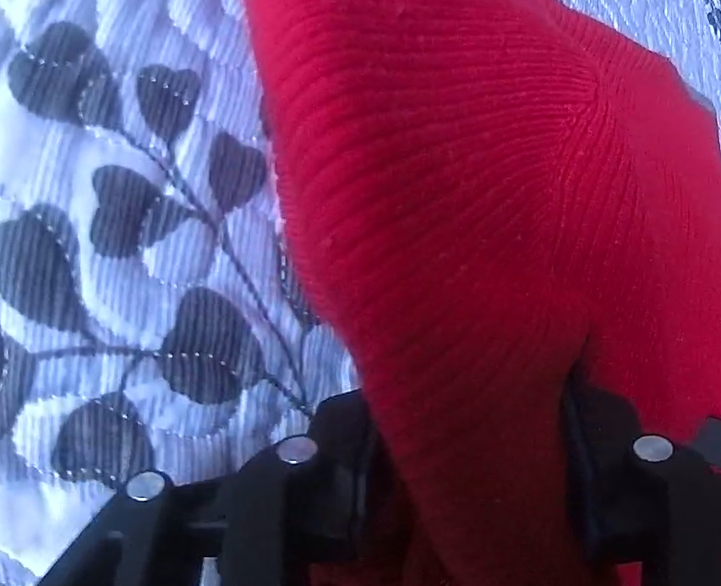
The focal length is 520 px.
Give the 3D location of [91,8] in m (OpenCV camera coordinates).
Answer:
(-0.062, -0.057, 0.090)

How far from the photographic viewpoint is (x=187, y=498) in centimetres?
8.0

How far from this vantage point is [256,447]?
0.109 metres

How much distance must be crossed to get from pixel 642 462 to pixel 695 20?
0.389m

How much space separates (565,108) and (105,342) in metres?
0.120

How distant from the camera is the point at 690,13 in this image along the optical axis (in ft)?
0.964

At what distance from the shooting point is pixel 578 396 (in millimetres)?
94

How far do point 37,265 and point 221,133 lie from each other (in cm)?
5.0

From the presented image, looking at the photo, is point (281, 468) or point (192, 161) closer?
point (281, 468)

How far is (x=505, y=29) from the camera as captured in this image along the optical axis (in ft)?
0.371

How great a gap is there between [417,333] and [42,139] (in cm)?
8.1

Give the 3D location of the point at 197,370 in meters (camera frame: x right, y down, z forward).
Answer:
(-0.034, 0.016, 0.103)

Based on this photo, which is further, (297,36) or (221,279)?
(221,279)

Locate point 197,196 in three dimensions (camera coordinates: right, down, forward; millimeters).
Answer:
(-35, -19, 105)

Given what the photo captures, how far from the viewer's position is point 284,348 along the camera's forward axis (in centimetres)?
11.5

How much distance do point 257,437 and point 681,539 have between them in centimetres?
8.4

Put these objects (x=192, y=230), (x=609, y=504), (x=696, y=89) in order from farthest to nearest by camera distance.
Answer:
(x=696, y=89) → (x=192, y=230) → (x=609, y=504)

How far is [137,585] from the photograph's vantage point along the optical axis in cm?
5.8

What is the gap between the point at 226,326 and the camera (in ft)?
0.352

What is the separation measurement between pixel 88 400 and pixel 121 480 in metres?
0.017

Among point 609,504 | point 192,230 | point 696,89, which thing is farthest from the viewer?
point 696,89

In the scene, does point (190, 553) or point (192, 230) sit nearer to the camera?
point (190, 553)

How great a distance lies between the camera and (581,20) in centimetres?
18.1
